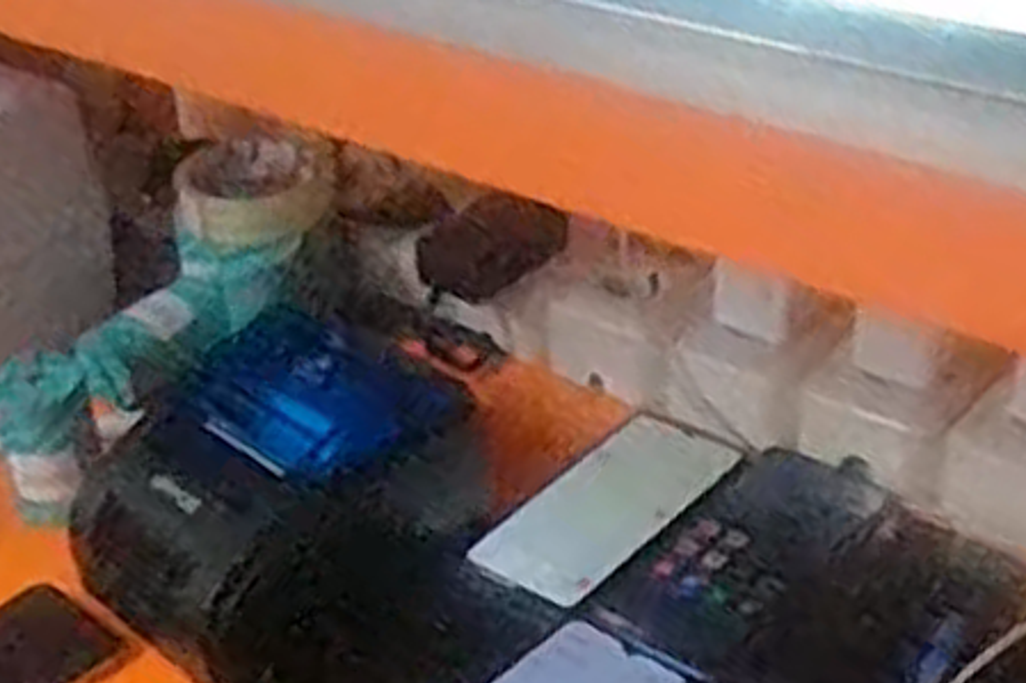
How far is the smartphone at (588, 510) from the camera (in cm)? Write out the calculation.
Edges: (512, 586), (694, 431)
Actual size across the line of sight ≈ 12.1 cm
Size in the image = √((694 - 512)² + (586 - 431)²) = 239 px
Focal length ≈ 1590 px
Depth = focal length × actual size / size in the image = 1590 × 12.1 / 239 = 80.5 cm
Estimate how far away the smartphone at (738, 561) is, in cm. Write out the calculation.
Edges: (649, 647), (849, 463)
Actual size across the line of sight ≈ 13.1 cm
Size in the image = √((849 - 649)² + (647 - 463)²) = 272 px
Depth = focal length × actual size / size in the image = 1590 × 13.1 / 272 = 76.6 cm
